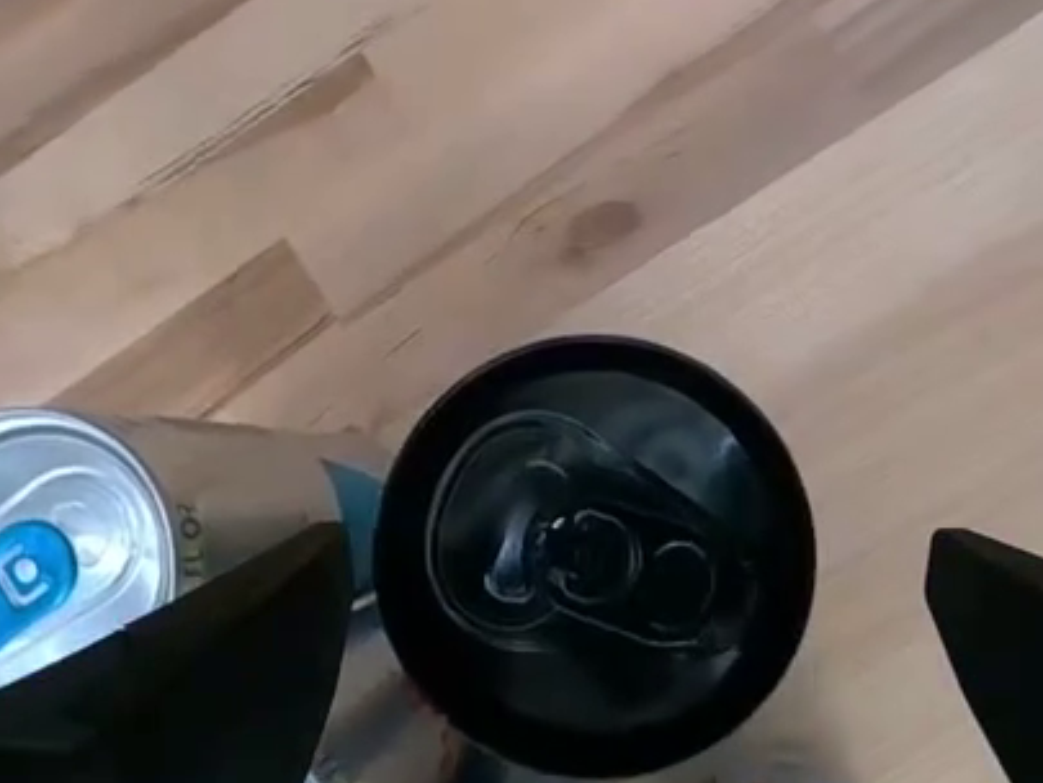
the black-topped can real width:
2.1 inches
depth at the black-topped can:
4.1 inches
